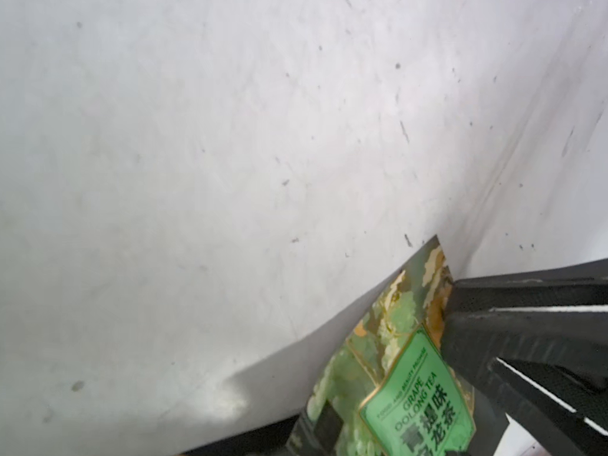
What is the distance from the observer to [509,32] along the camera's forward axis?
0.460 ft

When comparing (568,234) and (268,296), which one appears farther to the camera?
(568,234)

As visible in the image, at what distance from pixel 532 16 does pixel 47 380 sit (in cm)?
18.3

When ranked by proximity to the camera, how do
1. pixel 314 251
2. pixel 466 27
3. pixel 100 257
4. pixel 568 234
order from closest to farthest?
pixel 100 257, pixel 314 251, pixel 466 27, pixel 568 234

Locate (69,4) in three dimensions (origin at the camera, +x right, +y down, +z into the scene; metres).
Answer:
(-0.040, -0.036, 0.075)

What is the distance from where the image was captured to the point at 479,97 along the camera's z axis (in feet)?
0.44

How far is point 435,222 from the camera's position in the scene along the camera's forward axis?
0.13 m

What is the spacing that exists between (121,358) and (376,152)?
0.256 ft

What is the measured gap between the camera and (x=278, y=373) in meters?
0.10

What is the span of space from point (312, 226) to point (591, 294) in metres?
0.08

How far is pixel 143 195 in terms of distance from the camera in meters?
0.08

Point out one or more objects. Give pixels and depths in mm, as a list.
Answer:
- end sachet (397, 428): 109 mm

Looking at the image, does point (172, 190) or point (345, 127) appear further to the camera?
point (345, 127)

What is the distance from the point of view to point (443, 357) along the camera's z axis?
0.391 feet

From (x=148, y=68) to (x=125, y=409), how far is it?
64 mm

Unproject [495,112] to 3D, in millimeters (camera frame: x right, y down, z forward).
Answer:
(70, -39, 139)

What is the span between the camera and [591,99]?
0.18m

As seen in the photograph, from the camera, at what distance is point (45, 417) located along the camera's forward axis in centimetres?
7.6
